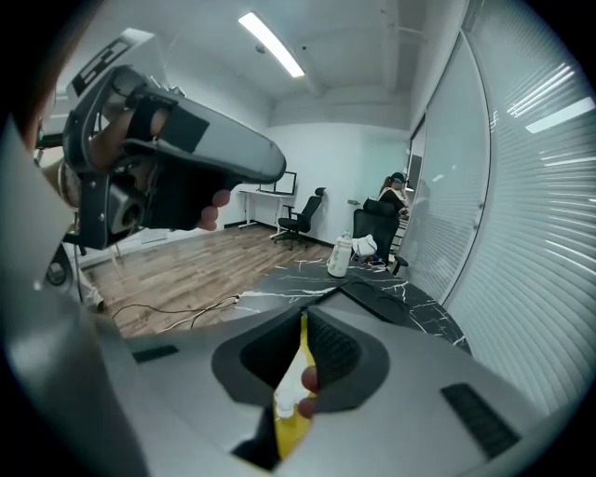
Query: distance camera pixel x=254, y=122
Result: The camera is 2.63 m from pixel x=254, y=122.
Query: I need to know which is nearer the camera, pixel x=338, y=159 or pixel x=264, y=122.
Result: It looks like pixel x=338, y=159 is nearer.
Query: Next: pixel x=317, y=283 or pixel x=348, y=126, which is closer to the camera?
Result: I'd say pixel x=317, y=283.
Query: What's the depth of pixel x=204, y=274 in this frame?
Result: That's 1.45 m.
